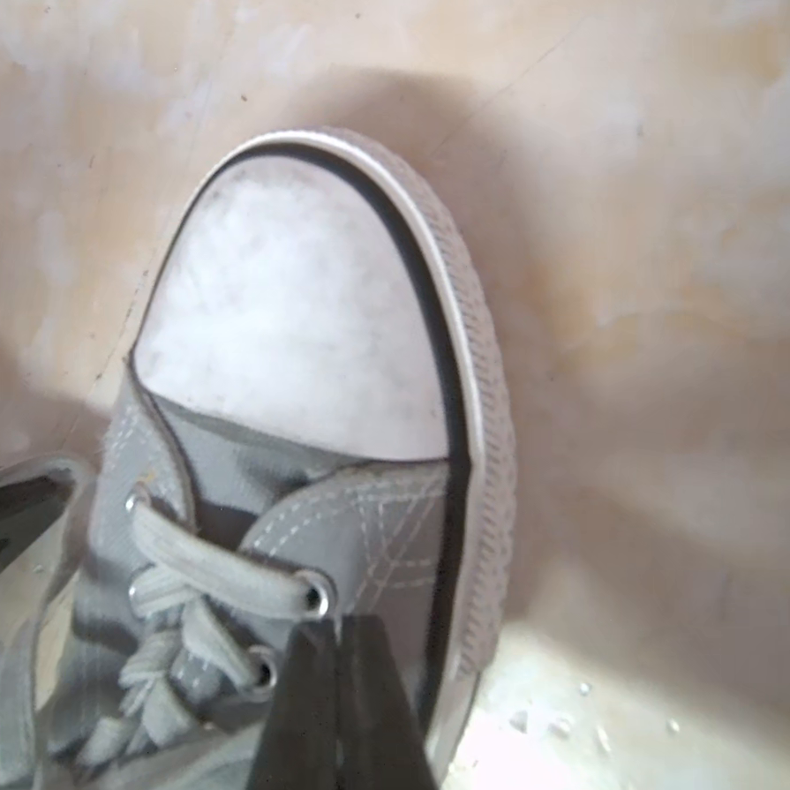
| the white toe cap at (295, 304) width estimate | 5.6 cm |
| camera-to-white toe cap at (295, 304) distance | 11.2 cm |
